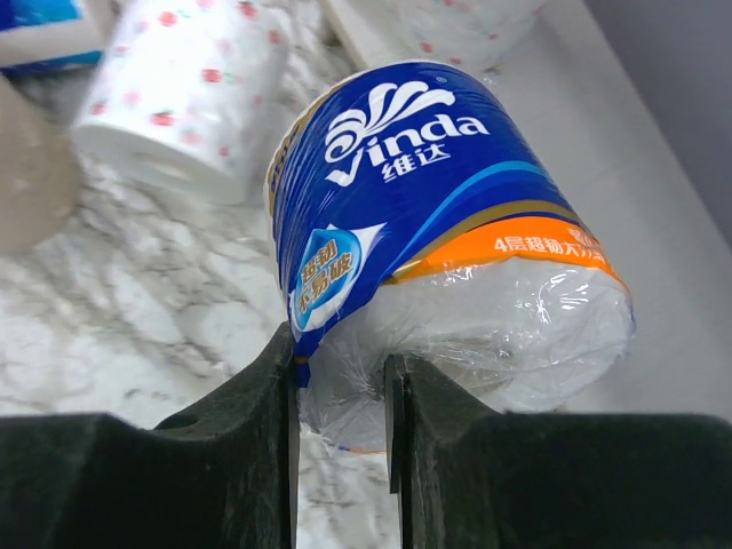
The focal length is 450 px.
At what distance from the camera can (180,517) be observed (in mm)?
48

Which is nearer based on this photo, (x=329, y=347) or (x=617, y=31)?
(x=329, y=347)

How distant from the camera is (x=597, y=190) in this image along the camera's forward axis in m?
0.348

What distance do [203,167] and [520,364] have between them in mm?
234

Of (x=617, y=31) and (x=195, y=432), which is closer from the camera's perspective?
(x=195, y=432)

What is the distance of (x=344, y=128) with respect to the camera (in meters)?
0.131

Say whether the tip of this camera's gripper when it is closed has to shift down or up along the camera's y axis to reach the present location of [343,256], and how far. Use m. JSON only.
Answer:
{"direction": "up", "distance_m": 0.023}

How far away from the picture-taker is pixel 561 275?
108mm

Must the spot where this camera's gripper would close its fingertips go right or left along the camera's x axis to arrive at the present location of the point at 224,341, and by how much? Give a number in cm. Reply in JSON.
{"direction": "left", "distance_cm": 10.3}

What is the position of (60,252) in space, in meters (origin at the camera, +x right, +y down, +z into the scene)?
(-0.229, -0.018, 0.330)

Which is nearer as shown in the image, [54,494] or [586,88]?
[54,494]

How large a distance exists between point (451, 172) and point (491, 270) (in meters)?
0.027

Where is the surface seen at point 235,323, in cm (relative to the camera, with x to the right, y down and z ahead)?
(-10.3, 3.6, 34.8)

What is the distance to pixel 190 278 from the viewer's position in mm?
346

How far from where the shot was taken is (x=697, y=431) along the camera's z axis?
0.034 m

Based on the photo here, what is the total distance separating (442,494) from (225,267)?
32.1 centimetres

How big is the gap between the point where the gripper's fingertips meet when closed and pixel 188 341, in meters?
0.233

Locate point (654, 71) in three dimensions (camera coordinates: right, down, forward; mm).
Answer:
(243, -174, 376)

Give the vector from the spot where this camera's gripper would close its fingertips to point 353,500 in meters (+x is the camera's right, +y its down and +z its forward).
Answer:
(-0.004, 0.156, 0.200)

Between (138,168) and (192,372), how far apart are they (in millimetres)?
153

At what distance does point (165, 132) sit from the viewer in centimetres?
26.4

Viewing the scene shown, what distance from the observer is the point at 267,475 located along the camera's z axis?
0.240 feet

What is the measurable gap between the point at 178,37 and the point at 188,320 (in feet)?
0.635

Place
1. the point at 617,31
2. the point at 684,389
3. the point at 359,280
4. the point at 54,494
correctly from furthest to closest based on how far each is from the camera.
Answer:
the point at 617,31 → the point at 684,389 → the point at 359,280 → the point at 54,494

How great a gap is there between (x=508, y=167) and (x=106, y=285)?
320 mm

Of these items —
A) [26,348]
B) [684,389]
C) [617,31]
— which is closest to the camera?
[26,348]

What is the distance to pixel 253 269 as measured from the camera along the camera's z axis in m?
0.356
